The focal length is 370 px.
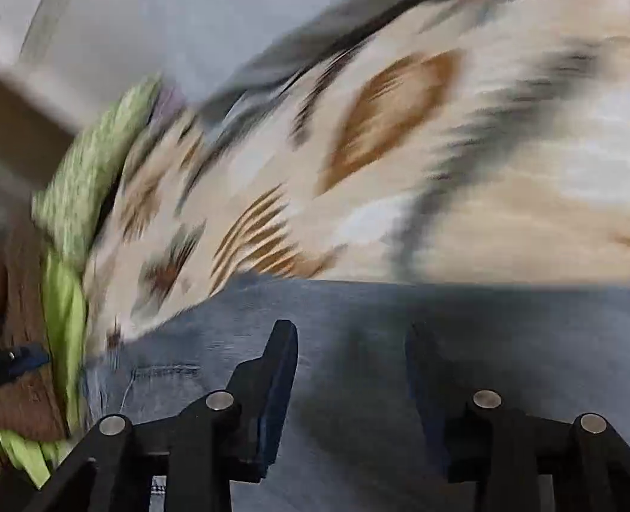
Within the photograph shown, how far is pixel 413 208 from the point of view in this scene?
0.836ft

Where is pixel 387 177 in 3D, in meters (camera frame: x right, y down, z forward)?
(0.057, -0.062, 0.284)

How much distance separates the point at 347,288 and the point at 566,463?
168 mm

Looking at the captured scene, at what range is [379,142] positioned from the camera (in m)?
0.308

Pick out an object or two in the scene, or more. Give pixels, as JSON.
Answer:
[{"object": "pants", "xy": [549, 393]}]

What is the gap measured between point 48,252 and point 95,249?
11.1cm

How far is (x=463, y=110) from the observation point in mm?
260

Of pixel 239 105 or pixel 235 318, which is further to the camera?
pixel 239 105

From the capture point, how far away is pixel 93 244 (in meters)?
0.701

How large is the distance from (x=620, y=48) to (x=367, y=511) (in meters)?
0.352

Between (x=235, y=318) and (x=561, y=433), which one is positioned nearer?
(x=561, y=433)

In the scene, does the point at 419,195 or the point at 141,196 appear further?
the point at 141,196

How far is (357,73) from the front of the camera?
14.64 inches

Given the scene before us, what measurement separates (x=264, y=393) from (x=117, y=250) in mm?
635

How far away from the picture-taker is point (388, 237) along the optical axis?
25.7cm

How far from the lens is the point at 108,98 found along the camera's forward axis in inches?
39.44

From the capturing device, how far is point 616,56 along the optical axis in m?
0.176

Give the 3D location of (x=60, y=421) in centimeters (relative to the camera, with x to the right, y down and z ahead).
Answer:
(-41.3, 27.1, 44.6)
